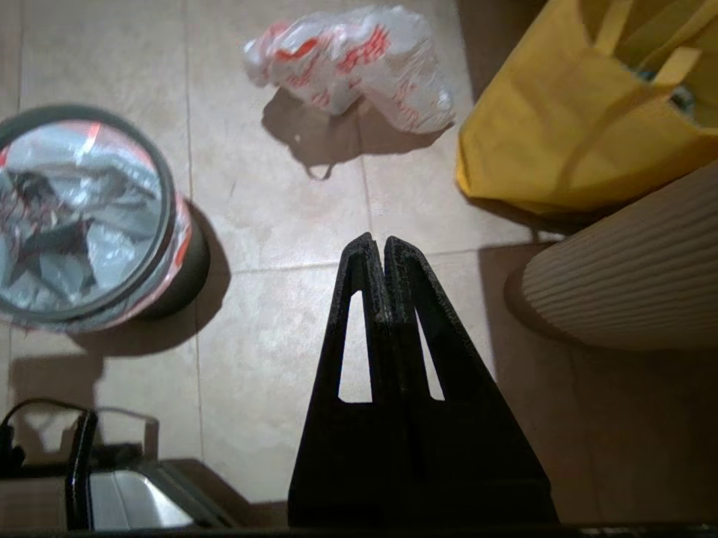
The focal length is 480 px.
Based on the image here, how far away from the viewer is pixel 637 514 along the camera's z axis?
2.470 ft

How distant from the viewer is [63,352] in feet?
2.519

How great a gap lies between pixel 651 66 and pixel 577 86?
0.569ft

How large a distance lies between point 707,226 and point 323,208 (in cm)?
56.7

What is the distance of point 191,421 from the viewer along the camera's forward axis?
762 millimetres

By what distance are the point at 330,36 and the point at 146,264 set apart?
1.114ft

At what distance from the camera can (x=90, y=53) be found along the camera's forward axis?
35.47 inches

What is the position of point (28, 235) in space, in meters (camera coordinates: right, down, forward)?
(-0.421, -0.042, 0.600)

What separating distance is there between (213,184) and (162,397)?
0.370m

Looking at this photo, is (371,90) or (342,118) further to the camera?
(342,118)

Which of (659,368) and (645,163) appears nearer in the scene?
(645,163)

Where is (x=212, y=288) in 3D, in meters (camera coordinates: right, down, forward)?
(-0.249, 0.034, 0.807)

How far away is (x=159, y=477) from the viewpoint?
53.6cm

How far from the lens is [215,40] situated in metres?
0.921

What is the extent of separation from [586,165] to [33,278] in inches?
28.00

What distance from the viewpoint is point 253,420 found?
76.5 cm

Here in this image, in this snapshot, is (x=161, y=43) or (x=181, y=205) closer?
(x=181, y=205)

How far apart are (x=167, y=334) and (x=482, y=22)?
2.700ft

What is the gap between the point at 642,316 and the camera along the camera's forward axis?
537 mm

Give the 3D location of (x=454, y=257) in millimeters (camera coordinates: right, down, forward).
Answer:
(162, -20, 842)

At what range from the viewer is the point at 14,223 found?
1.913 ft
